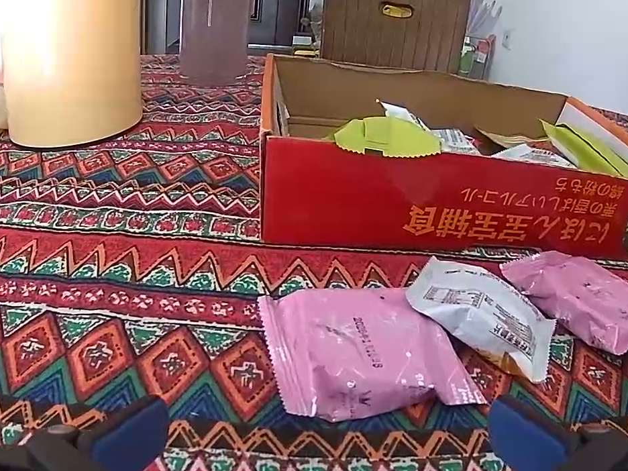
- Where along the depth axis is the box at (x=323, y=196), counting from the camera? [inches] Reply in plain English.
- The z-distance from the camera to the box at (x=323, y=196) is 11.2 inches.
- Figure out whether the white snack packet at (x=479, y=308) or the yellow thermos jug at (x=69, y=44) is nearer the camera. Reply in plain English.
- Between the yellow thermos jug at (x=69, y=44) and the white snack packet at (x=479, y=308), the lens is nearest to the white snack packet.
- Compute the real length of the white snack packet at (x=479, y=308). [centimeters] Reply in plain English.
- In the real world, the longest dimension of the white snack packet at (x=479, y=308) is about 7.9 centimeters.
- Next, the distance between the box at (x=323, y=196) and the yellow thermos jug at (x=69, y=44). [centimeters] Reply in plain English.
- A straight line from the box at (x=323, y=196) to the yellow thermos jug at (x=69, y=44) would be 27.0 centimeters long.
